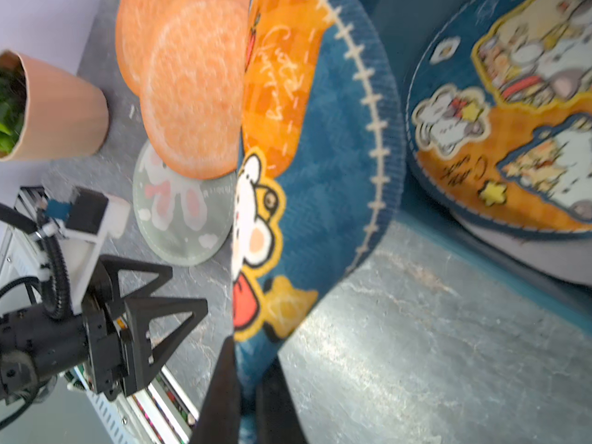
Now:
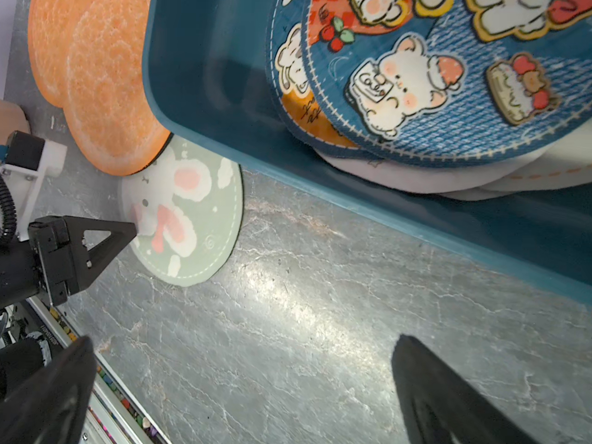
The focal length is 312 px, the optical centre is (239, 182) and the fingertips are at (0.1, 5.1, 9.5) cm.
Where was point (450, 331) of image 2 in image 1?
[559, 406]
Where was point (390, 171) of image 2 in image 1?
[538, 252]
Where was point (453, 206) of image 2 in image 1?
out of view
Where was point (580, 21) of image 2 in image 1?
out of view
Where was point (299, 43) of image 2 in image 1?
[448, 104]
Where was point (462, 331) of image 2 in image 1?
[571, 409]
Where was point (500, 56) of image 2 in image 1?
out of view
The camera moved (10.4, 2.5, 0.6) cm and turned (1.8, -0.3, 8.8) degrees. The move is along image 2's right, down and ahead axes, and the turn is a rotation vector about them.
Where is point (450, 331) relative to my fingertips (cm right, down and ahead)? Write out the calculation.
Same point in image 1: (559, 406)
Lens distortion: small
Without the rotation = (559, 406) rotated by (-1.8, 0.3, -8.8) degrees = (601, 369)
Disparity in x = 601 - 450 = 151 px
Pixels from centre = 601 - 239 = 362 px
Depth = (focal length × move right - pixels from centre × move ahead) / disparity = (312 × 10.4 - 362 × 0.6) / 151 = (3244.8 - 217.2) / 151 = 3027.6 / 151 = 20.1 cm
Right of the camera ≈ 13.6 cm
Down from the camera ≈ 8.9 cm
From the fingertips = (right, down, depth) - fingertips = (13.6, 8.9, 20.1) - (0.1, 5.1, 9.5) = (13.5, 3.8, 10.6) cm
If I closed now, would that point be between the fingertips? no
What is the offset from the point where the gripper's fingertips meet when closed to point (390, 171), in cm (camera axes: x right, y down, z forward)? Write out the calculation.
Same point in image 1: (538, 252)
Lens distortion: small
Without the rotation = (538, 252) rotated by (-1.8, 0.3, -8.8) degrees = (551, 215)
Disparity in x = 551 - 390 = 161 px
Pixels from centre = 551 - 239 = 312 px
Depth = (focal length × move right - pixels from centre × move ahead) / disparity = (312 × 10.4 - 312 × 0.6) / 161 = (3244.8 - 187.2) / 161 = 3057.6 / 161 = 19.0 cm
Right of the camera = (x - centre x) × depth / focal length = (390 - 239) × 19.0 / 312 = 9.2 cm
Down from the camera = (y - centre y) × depth / focal length = (171 - 182) × 19.0 / 312 = -0.7 cm
From the fingertips = (right, down, depth) - fingertips = (9.2, -0.7, 19.0) - (0.1, 5.1, 9.5) = (9.1, -5.8, 9.5) cm
If I closed now, would that point be between the fingertips? no
